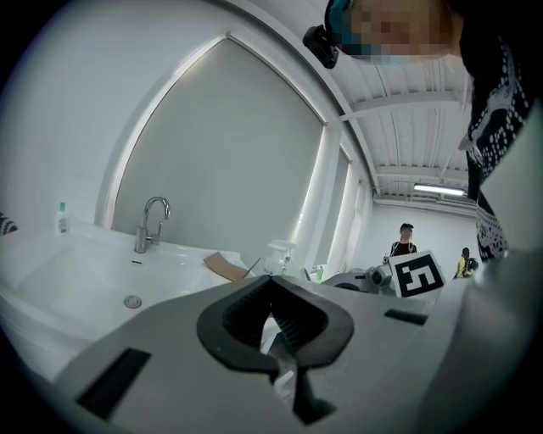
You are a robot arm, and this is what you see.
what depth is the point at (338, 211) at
205 cm

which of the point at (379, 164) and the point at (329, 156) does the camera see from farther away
the point at (379, 164)

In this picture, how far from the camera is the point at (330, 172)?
142 cm

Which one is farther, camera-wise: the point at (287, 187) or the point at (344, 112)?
the point at (344, 112)

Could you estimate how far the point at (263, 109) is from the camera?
90 cm

